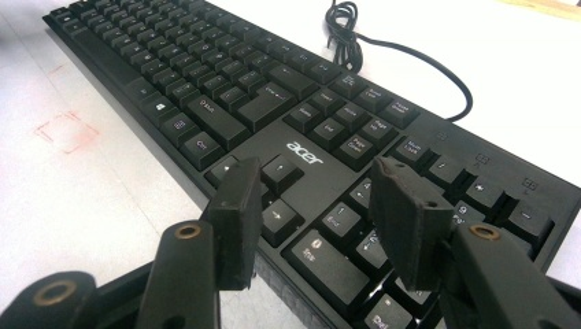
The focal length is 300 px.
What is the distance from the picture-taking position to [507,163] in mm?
151

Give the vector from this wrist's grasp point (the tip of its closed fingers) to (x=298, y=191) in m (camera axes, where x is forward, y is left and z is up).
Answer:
(0.035, 0.005, -0.007)

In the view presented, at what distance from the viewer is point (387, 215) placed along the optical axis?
8.7 centimetres

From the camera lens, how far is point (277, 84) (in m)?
0.20

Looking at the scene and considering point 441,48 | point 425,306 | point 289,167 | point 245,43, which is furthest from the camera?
point 441,48

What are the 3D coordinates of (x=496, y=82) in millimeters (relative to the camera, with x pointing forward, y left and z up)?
(227, -159, 62)

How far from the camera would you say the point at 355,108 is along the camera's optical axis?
0.18 metres

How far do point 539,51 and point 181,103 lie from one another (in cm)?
29.6

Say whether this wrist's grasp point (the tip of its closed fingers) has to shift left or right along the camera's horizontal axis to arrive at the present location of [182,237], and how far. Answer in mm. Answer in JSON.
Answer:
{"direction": "left", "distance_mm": 32}

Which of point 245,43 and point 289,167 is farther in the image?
point 245,43

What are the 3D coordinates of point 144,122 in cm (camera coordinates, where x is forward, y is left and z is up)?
(18.8, 9.2, 2.6)

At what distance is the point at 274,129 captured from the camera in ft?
0.57

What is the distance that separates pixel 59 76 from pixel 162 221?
0.623 ft

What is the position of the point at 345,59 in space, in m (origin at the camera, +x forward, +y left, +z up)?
(0.245, -0.046, 0.086)

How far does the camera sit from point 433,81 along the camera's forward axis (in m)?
0.23

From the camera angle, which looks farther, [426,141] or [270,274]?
[426,141]

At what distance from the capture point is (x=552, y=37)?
0.27 metres

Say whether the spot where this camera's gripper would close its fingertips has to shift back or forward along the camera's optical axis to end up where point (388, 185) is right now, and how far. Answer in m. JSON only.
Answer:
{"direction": "back", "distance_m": 0.027}

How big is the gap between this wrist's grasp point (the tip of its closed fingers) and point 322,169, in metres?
0.04

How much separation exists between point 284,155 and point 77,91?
7.52 inches

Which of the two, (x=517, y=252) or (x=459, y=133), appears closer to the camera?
(x=517, y=252)

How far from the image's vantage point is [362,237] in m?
0.13

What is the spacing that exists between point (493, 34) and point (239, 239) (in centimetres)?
31.7

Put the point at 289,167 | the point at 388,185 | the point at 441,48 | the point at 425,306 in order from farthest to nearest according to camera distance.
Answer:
the point at 441,48 → the point at 289,167 → the point at 425,306 → the point at 388,185

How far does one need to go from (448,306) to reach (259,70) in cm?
18.0

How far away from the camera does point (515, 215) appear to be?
0.13 m

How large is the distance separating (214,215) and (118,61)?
21.5 cm
